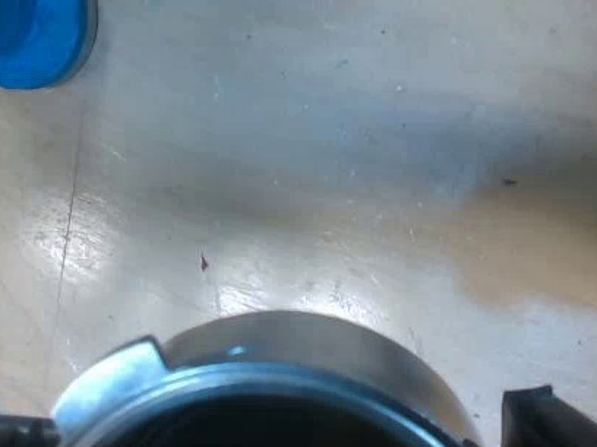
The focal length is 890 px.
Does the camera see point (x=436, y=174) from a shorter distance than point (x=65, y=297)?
yes
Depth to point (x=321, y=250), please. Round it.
approximately 0.29 metres
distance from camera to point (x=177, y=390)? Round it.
approximately 0.10 metres
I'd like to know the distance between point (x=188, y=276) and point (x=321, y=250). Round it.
approximately 0.05 metres
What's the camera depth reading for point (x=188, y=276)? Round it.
approximately 0.30 metres
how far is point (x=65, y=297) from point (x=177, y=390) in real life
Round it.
approximately 0.23 metres
